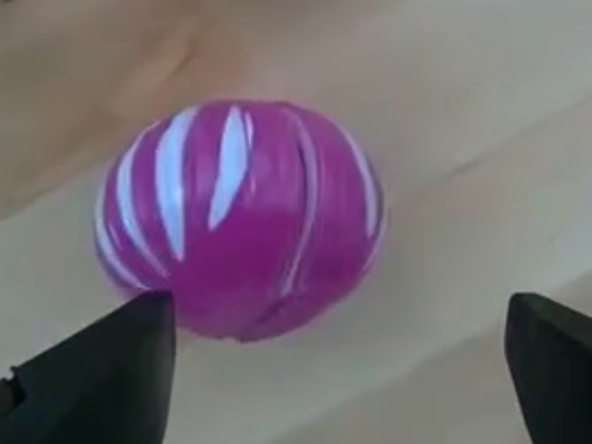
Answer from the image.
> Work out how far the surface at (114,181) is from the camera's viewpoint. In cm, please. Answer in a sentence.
I'd say 13.3 centimetres.
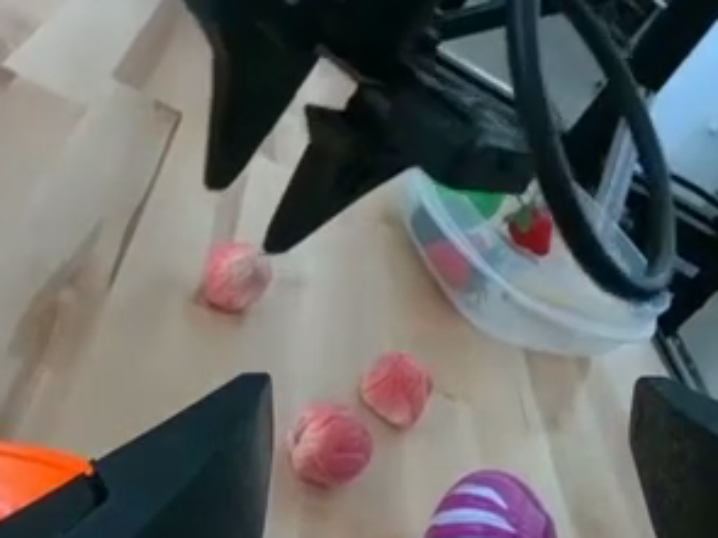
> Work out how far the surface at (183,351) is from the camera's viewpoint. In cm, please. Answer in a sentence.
I'd say 30.1 centimetres.
